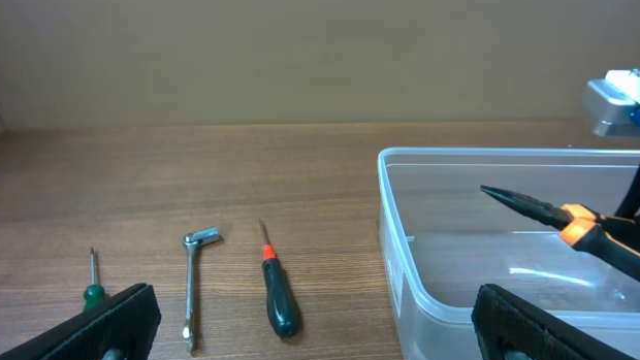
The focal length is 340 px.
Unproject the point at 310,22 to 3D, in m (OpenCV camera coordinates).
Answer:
(-0.015, -0.251, 0.531)

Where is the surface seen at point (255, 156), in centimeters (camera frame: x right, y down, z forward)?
(-9.9, -3.7, 51.7)

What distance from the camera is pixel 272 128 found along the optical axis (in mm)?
603

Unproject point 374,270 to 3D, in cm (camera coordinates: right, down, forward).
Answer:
(5.2, 8.8, 32.3)

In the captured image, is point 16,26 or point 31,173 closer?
point 31,173

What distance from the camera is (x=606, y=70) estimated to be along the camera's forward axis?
0.590 metres

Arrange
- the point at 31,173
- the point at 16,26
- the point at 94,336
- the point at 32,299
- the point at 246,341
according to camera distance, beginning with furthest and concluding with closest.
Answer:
the point at 16,26
the point at 31,173
the point at 32,299
the point at 246,341
the point at 94,336

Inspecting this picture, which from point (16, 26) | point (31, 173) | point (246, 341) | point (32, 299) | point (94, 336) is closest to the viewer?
point (94, 336)

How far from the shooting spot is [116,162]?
1.649 ft

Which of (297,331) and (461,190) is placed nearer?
(297,331)

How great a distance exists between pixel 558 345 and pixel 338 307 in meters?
0.240

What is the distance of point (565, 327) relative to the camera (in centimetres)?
6.7

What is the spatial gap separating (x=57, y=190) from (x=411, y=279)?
1.554 ft

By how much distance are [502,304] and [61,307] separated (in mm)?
348

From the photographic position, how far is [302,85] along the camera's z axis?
1.929 ft

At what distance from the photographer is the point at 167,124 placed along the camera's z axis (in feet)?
2.027

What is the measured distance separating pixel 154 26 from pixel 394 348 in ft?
1.839

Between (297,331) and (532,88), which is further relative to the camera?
(532,88)

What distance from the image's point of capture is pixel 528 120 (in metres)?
0.632

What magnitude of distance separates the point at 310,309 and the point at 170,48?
1.575ft

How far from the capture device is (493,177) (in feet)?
1.083

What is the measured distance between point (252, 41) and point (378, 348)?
48.3 cm

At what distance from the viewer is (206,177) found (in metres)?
0.465
